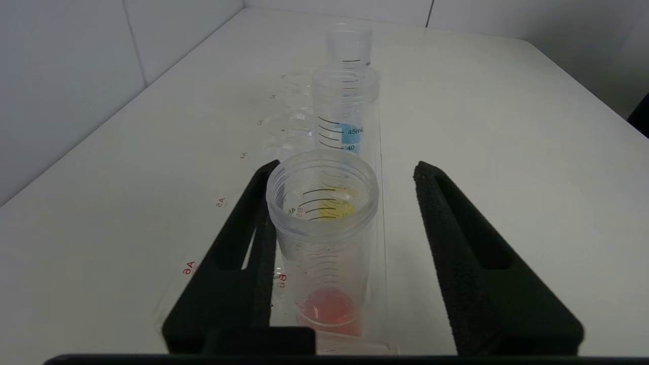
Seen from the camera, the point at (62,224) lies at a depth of 22.4 cm.
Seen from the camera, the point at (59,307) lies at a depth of 18.2 cm.
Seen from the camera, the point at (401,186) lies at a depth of 28.6 cm.
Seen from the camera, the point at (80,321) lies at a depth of 17.7 cm.
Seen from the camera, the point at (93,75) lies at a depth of 30.1 cm.
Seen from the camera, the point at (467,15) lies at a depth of 63.0 cm.
